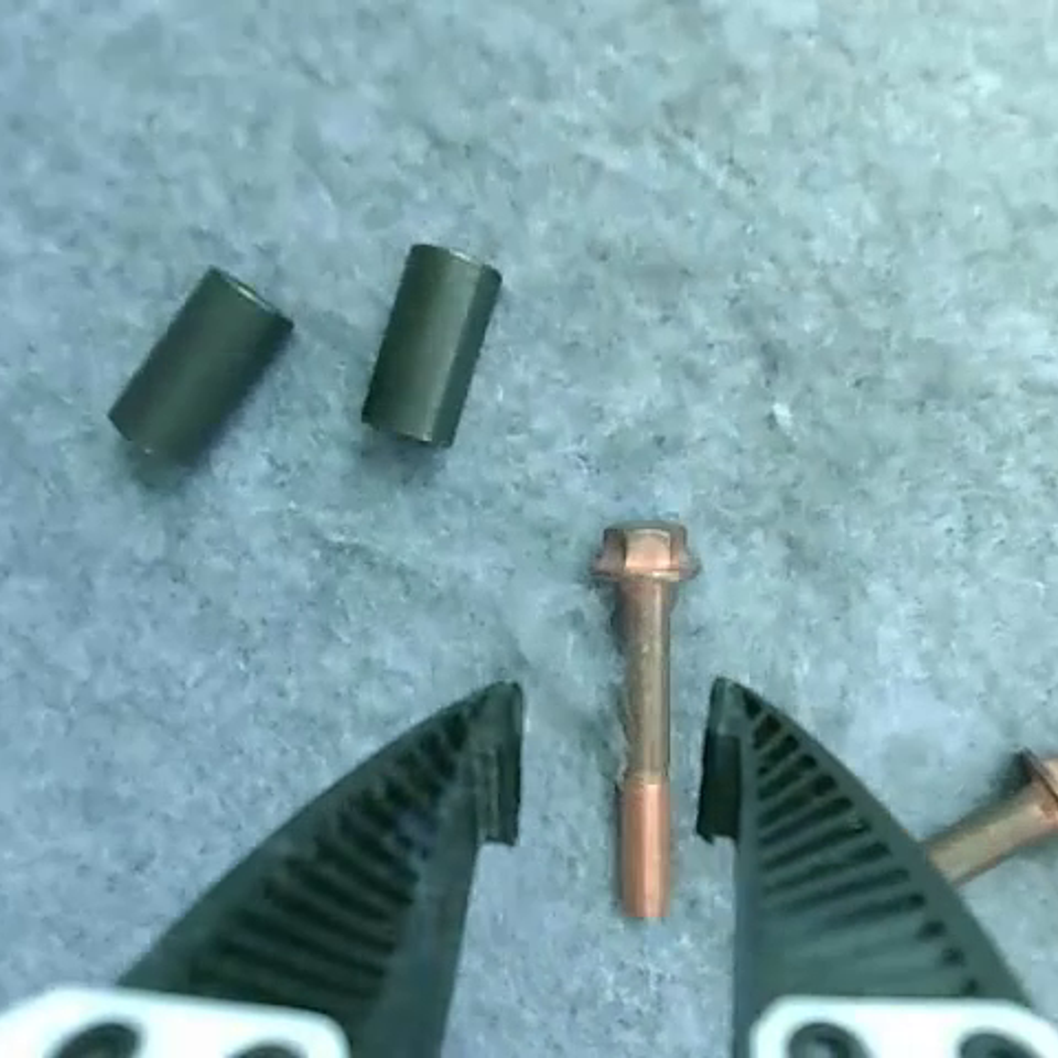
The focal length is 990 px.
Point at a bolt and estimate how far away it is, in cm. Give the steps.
Pixel: (644, 556)
Edge pixels: (645, 523), (645, 918)
Size in the image = 918 - 523 = 395 px
True size ≈ 7.6 cm
Depth = focal length · true size / size in the image = 990 · 7.6 / 395 = 19.0 cm
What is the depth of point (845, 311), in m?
0.190
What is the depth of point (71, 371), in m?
0.193
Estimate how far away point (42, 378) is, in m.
0.193
